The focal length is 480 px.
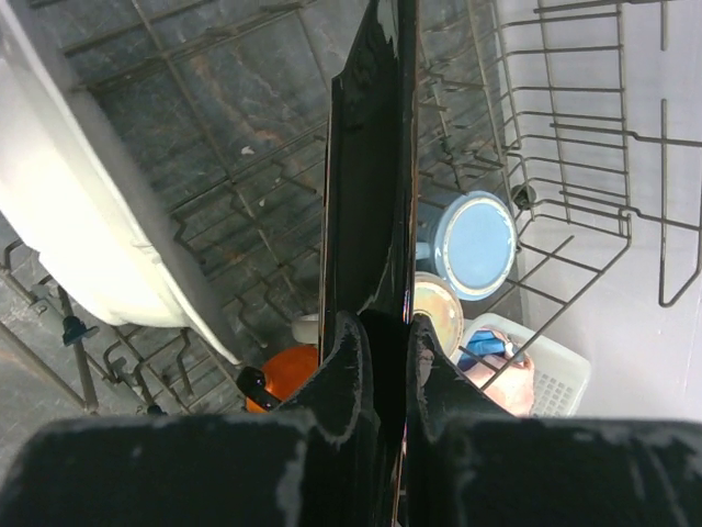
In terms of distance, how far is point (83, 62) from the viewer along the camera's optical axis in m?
0.339

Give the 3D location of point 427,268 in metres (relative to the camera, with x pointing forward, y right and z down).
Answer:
(0.420, 0.069, 0.004)

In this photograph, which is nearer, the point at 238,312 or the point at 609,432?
the point at 609,432

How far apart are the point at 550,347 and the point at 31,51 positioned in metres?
0.607

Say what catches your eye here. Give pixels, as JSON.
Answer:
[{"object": "dark square plate", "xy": [372, 166]}]

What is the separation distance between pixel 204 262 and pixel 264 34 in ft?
0.647

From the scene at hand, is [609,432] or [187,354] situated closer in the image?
[609,432]

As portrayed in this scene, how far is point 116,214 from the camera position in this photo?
17.7cm

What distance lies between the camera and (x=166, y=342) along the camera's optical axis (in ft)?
1.417

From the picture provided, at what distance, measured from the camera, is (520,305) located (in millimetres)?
714

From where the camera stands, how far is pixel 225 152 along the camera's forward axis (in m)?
0.408

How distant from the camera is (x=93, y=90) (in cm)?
34.7

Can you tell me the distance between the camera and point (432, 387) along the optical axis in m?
0.088

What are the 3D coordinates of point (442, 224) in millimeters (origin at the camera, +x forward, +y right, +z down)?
(413, 81, -34)

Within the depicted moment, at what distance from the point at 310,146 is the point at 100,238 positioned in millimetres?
284

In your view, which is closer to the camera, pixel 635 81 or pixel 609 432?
pixel 609 432

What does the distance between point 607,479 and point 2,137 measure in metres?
0.218

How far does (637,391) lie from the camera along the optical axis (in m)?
0.650
